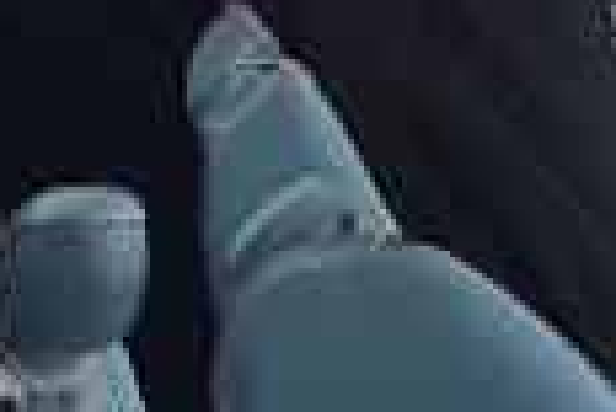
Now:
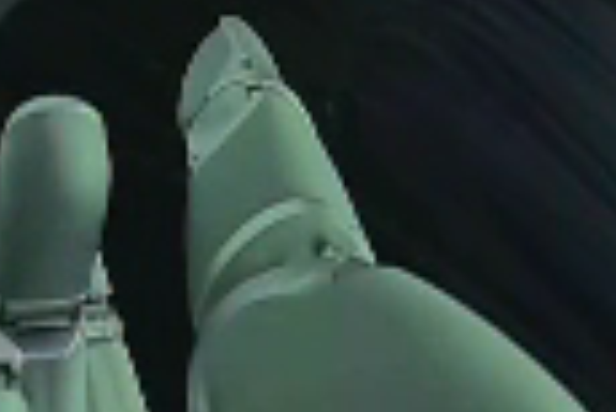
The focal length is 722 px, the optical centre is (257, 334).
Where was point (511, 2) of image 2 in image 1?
out of view
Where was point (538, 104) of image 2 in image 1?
[474, 39]
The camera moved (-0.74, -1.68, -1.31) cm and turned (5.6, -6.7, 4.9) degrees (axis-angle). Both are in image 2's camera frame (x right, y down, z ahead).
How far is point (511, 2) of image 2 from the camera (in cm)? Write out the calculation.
Same point in image 1: out of view, so can't triangulate
Estimated depth ≈ 194.4 cm
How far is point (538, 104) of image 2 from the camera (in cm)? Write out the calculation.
Same point in image 1: (474, 39)
Lens distortion: too large to triangulate
Estimated depth ≈ 169.0 cm
